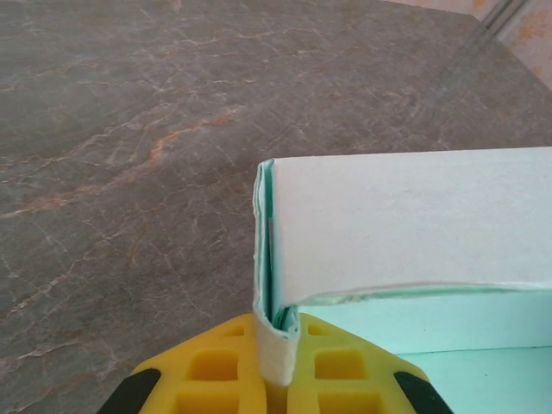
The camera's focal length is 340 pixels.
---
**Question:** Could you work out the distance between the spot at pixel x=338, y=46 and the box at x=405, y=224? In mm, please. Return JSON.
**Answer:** {"estimate_mm": 406}

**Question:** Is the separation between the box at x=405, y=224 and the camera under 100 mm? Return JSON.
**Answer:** {"estimate": true}

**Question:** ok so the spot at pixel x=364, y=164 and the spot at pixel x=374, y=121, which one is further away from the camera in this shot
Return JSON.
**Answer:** {"estimate": "spot at pixel x=374, y=121"}

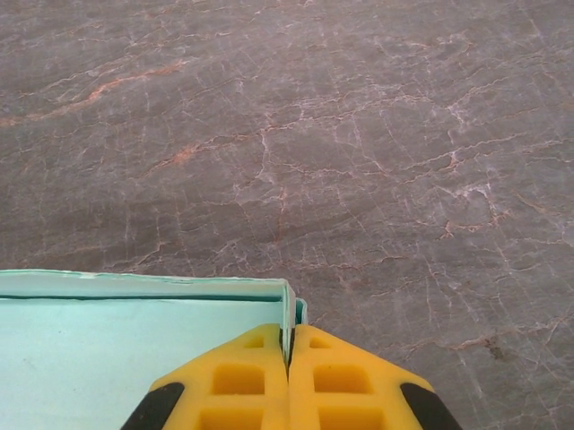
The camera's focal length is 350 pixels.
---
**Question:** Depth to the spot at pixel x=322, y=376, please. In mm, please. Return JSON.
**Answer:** {"estimate_mm": 69}

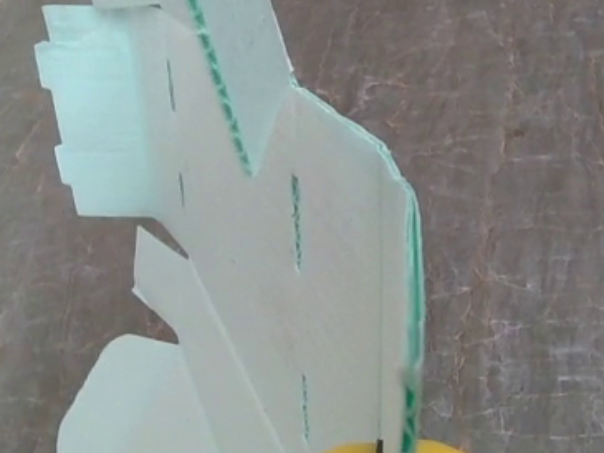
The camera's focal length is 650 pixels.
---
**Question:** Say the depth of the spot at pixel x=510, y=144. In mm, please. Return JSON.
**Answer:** {"estimate_mm": 354}

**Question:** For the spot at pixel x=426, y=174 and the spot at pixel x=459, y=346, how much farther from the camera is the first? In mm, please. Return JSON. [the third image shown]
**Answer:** {"estimate_mm": 58}

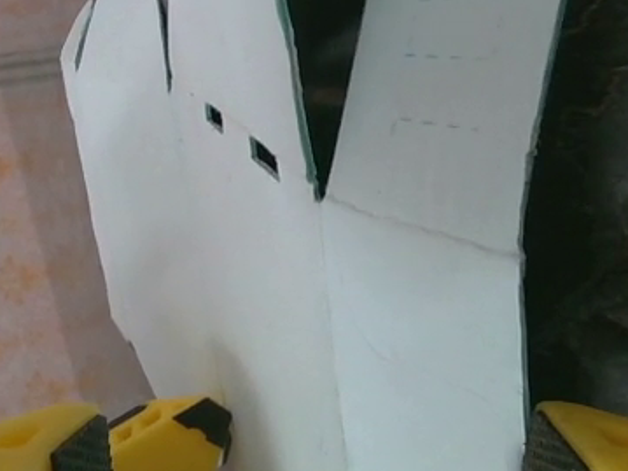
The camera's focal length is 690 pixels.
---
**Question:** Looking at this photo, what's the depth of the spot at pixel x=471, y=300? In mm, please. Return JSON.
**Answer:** {"estimate_mm": 97}

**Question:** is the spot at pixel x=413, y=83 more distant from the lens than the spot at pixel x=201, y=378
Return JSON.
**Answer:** {"estimate": false}

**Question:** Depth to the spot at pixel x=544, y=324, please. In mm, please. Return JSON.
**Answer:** {"estimate_mm": 116}

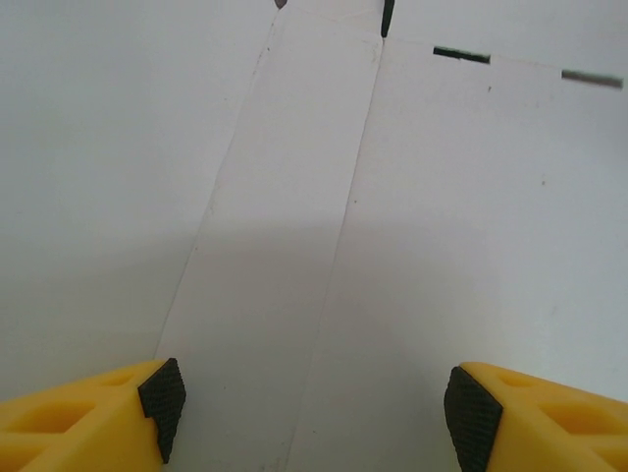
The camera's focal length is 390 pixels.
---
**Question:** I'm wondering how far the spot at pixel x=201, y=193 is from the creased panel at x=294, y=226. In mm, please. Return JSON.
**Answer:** {"estimate_mm": 28}

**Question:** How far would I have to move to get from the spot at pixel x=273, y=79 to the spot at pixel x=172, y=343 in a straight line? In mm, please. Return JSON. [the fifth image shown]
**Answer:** {"estimate_mm": 86}

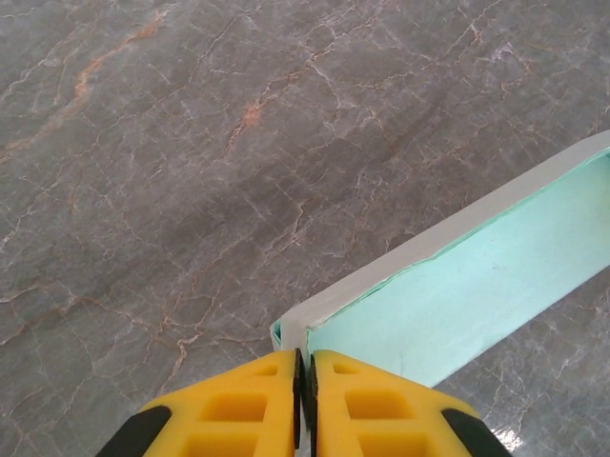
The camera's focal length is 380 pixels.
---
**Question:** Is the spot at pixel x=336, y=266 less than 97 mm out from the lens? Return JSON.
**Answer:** {"estimate": false}

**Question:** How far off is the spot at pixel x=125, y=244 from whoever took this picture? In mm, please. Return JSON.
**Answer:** {"estimate_mm": 219}

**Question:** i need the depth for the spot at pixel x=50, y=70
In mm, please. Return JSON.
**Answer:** {"estimate_mm": 247}

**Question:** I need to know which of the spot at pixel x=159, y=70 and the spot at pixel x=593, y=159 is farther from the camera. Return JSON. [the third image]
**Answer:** {"estimate": "spot at pixel x=593, y=159"}

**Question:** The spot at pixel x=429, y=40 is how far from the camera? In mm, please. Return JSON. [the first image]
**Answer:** {"estimate_mm": 513}

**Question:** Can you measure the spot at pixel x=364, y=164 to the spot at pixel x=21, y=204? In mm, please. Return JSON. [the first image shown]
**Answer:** {"estimate_mm": 203}

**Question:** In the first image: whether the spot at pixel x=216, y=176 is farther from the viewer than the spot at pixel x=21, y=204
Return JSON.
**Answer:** {"estimate": true}

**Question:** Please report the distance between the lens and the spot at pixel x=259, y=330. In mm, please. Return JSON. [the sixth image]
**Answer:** {"estimate_mm": 213}

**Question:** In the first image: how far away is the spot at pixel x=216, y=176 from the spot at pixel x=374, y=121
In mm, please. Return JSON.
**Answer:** {"estimate_mm": 192}

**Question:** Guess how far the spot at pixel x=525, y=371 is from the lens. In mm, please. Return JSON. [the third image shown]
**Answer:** {"estimate_mm": 286}

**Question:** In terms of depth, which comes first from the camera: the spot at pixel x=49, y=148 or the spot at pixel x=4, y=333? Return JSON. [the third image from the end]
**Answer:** {"estimate": "spot at pixel x=49, y=148"}

